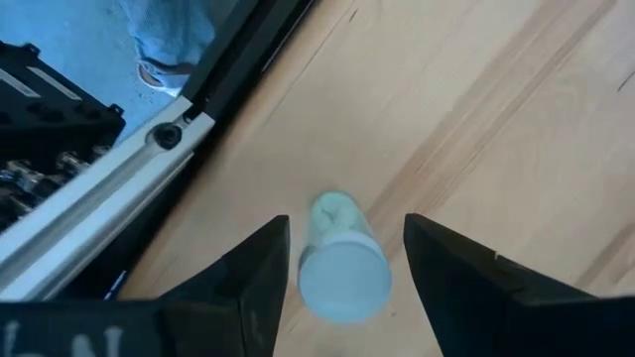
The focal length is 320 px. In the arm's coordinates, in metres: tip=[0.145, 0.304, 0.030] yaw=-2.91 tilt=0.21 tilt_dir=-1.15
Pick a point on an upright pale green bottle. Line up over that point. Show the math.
Upright pale green bottle: at (341, 268)
Where the gripper would land: (347, 231)
Offset right in the picture: about -0.003 m
Offset up in the picture: about -0.003 m
Picture right, in the arm's axes = (cos(yaw), sin(yaw)) = (cos(-2.91), sin(-2.91)) = (-0.973, -0.230)
Picture up, in the arm's axes = (-sin(yaw), cos(yaw)) = (0.230, -0.973)
Move = offset right * picture right + offset up * picture up = -0.003 * (-0.973, -0.230) + (-0.003) * (0.230, -0.973) = (0.002, 0.004) m
Target = tip + move = (0.145, 0.304) + (0.002, 0.004) = (0.147, 0.308) m
Length of the move = sqrt(0.002^2 + 0.004^2) = 0.004 m
Lined up to begin with (within 0.02 m)? 0.004 < 0.02, so yes
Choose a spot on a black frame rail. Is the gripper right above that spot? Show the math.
Black frame rail: at (230, 90)
Where the gripper would land: (347, 231)
Offset right in the picture: about -0.050 m
Offset up in the picture: about 0.051 m
Picture right, in the arm's axes = (cos(yaw), sin(yaw)) = (cos(-2.91), sin(-2.91)) = (-0.973, -0.230)
Picture up, in the arm's axes = (-sin(yaw), cos(yaw)) = (0.230, -0.973)
Move = offset right * picture right + offset up * picture up = -0.050 * (-0.973, -0.230) + 0.051 * (0.230, -0.973) = (0.060, -0.038) m
Target = tip + move = (0.145, 0.304) + (0.060, -0.038) = (0.205, 0.266) m
Length of the move = sqrt(0.060^2 + (-0.038)^2) = 0.071 m
Lined up (within 0.02 m)? 0.071 >= 0.02, so no
